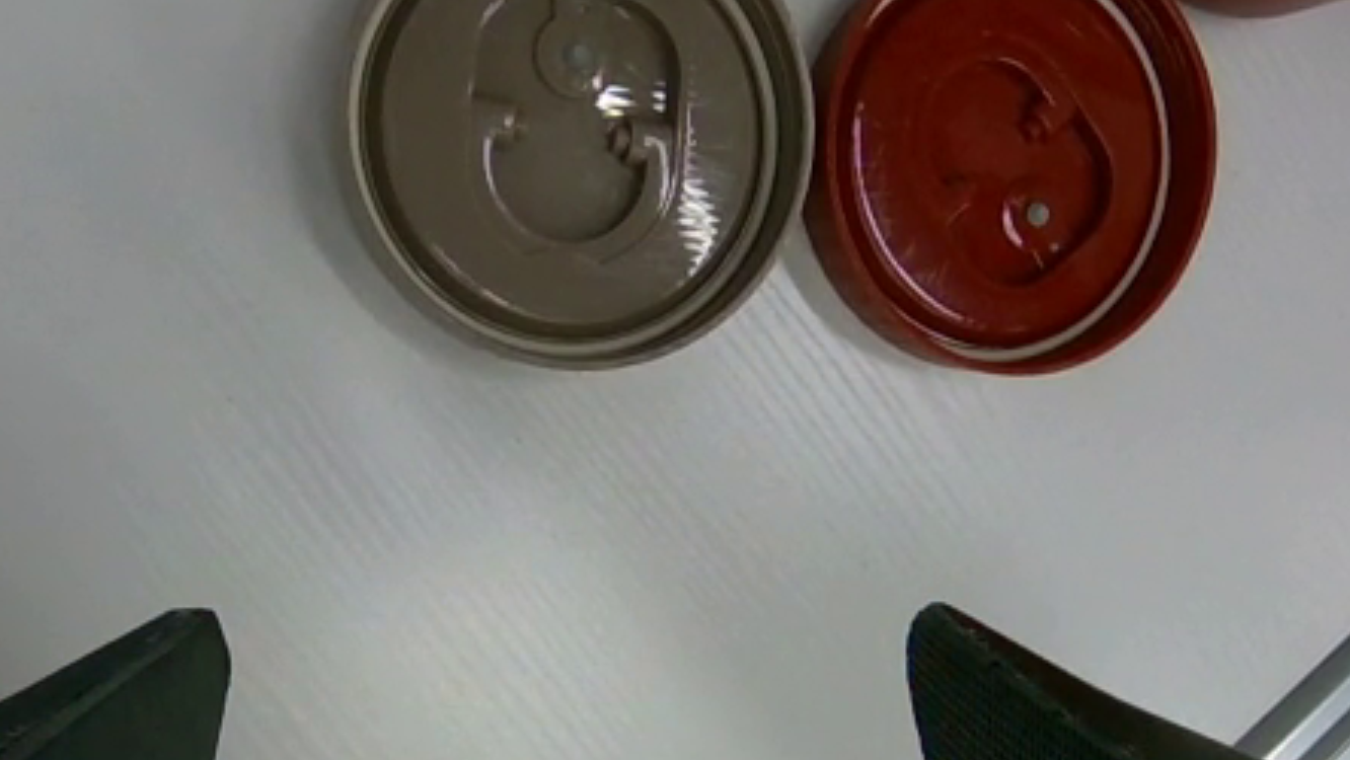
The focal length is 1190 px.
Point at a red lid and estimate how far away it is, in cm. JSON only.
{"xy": [1014, 165], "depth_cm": 32.0}
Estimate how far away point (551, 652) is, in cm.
30.9
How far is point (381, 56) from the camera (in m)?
0.274
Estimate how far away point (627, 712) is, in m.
0.316
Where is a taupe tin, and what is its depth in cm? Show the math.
Location: (582, 120)
Endpoints: (348, 117), (810, 117)
Apparent span = 810 - 348 = 462 px
Actual span ≈ 11.3 cm
Depth = focal length * actual span / apparent span = 1190 * 11.3 / 462 = 29.1 cm
